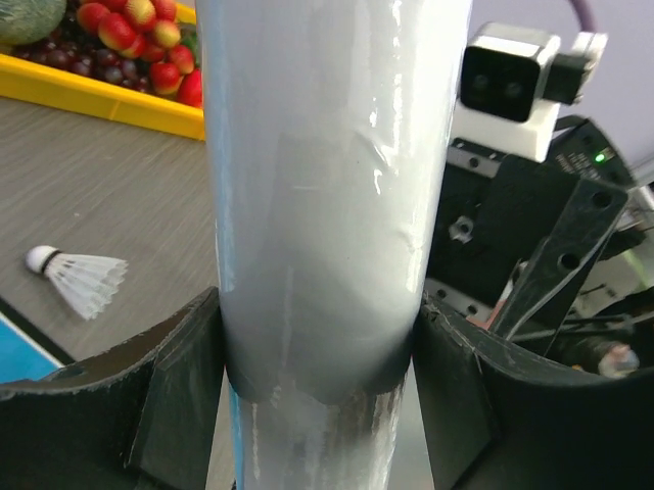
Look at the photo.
Name the side of the shuttlecock at (87, 280) where the tube at (330, 94) isn't, left or right. left
Would a block dropped immediately to the image-left of the tube at (330, 94) crowd the space between the tube at (330, 94) and the shuttlecock at (87, 280)? yes
If a scanner read this picture from top to bottom, which of the tube at (330, 94) or the shuttlecock at (87, 280) would get scanned last? the shuttlecock
